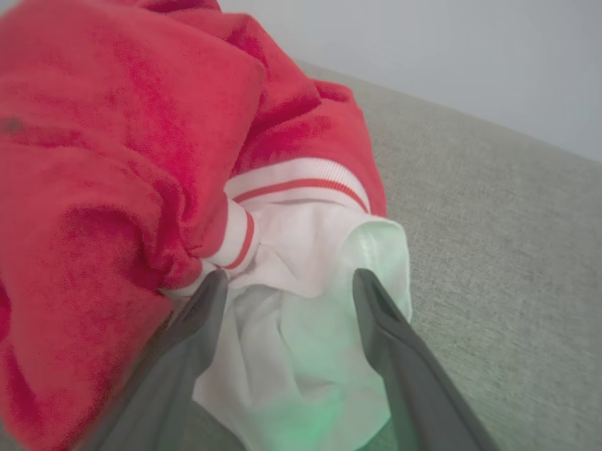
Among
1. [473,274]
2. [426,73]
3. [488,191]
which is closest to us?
[473,274]

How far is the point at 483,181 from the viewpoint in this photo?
0.221 meters

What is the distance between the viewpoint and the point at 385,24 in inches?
13.78

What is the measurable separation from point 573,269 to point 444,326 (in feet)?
0.320

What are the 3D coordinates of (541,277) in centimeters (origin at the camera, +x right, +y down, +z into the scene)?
(12.8, 2.8, 17.0)

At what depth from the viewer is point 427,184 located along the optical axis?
209 mm

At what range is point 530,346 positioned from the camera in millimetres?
143

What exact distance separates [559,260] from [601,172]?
0.143 metres

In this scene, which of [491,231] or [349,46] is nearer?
[491,231]

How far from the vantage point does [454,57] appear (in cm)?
34.8

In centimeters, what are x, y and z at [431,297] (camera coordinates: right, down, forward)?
(6.2, 3.5, 15.2)

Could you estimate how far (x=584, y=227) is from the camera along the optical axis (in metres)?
0.206

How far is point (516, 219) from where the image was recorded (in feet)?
0.653

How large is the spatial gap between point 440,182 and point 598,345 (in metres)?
0.117

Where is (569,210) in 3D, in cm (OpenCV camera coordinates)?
(18.2, -1.0, 21.6)

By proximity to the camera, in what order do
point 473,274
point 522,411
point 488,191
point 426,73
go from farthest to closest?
point 426,73
point 488,191
point 473,274
point 522,411

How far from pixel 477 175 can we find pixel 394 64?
21.8 centimetres

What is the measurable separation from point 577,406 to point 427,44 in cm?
35.3

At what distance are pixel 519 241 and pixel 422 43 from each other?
268 millimetres

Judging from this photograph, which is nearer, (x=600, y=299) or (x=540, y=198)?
(x=600, y=299)

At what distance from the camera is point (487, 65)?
0.341 meters

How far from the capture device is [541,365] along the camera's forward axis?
0.454 feet

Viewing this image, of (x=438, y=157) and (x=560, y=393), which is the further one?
(x=438, y=157)
